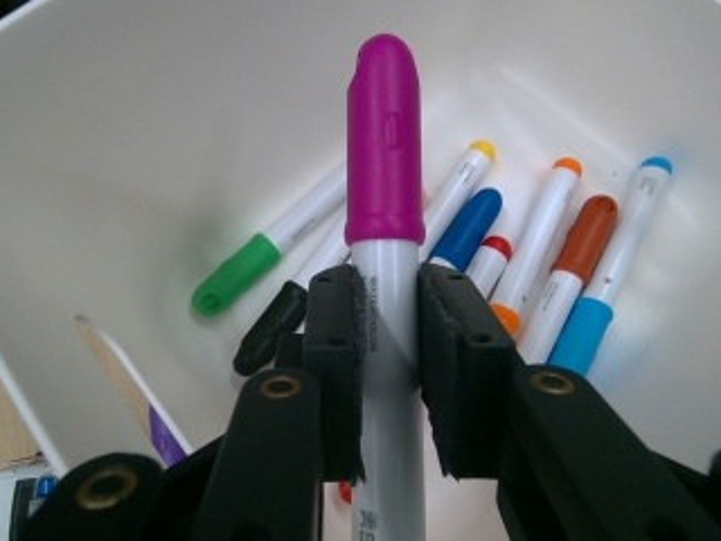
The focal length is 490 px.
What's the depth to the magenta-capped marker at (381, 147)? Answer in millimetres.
Approximately 106 millimetres.

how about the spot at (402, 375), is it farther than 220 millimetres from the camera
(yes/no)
No.

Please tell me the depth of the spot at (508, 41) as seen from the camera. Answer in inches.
Approximately 10.4 inches.

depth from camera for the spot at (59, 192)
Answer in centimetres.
Approximately 14.6 centimetres.

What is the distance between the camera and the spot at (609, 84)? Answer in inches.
Approximately 9.8 inches.

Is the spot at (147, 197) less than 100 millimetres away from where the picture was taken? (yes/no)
No.

